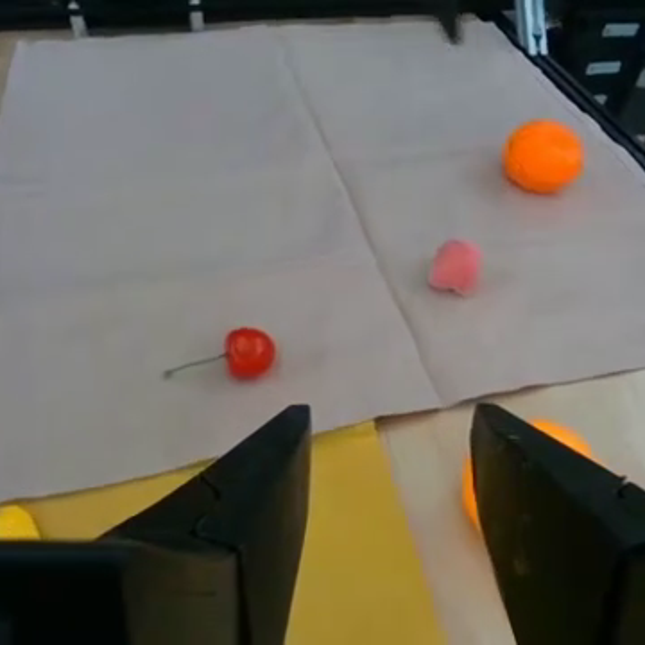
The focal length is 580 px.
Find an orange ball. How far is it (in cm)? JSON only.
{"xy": [541, 149], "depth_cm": 38.8}
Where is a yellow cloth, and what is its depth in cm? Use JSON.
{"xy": [362, 601], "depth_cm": 22.1}
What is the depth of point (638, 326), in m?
0.330
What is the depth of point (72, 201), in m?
0.369
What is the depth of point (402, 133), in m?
0.448
